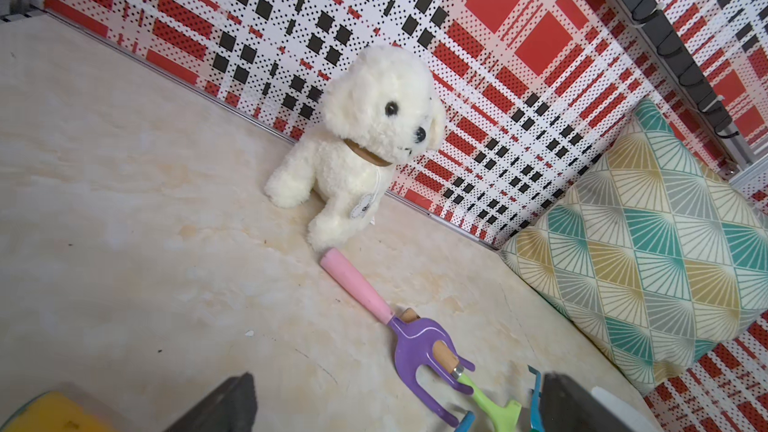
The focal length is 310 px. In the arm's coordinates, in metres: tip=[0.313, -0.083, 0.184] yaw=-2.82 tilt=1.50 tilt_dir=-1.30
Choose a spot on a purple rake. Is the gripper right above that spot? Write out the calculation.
Purple rake: at (415, 349)
Where the gripper would land: below the picture
Error right in the picture ≈ 0.127 m
Error up in the picture ≈ 0.158 m
Picture right, in the arm's axes = (cos(yaw), sin(yaw)) = (cos(-2.82), sin(-2.82)) = (-0.949, -0.316)
Picture up, in the arm's axes = (-sin(yaw), cos(yaw)) = (0.316, -0.949)
Move = error right * picture right + error up * picture up = 0.127 * (-0.949, -0.316) + 0.158 * (0.316, -0.949) = (-0.071, -0.190) m
Target = tip + move = (0.313, -0.083) + (-0.071, -0.190) = (0.242, -0.273) m
Distance to move = sqrt((-0.071)^2 + (-0.190)^2) = 0.203 m
Lined up (within 0.02 m)? 0.203 >= 0.02, so no
